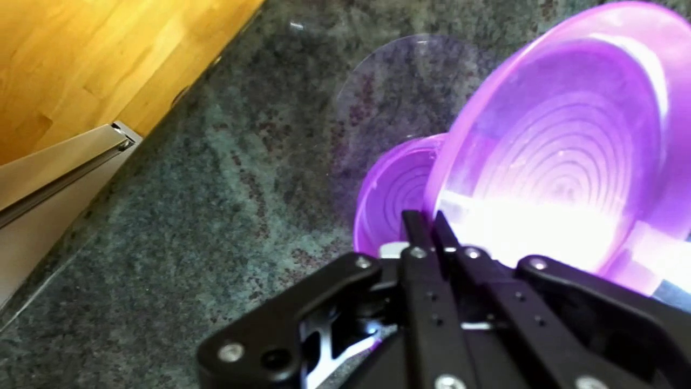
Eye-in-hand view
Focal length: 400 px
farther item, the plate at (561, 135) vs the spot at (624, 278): The spot at (624, 278).
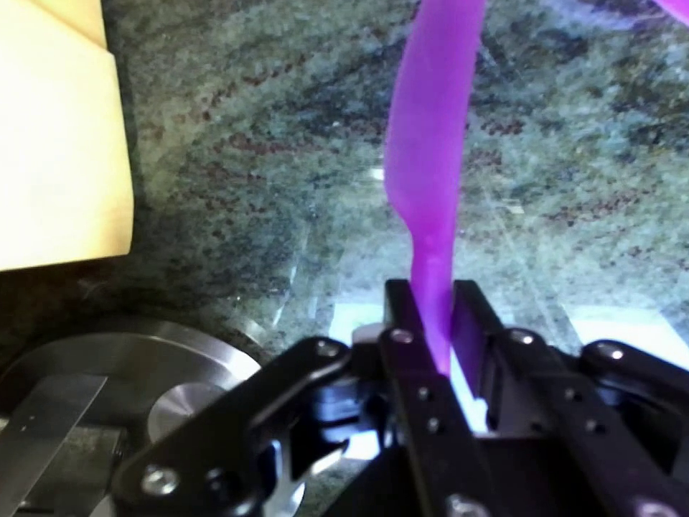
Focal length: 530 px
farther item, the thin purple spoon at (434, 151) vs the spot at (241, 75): The spot at (241, 75).
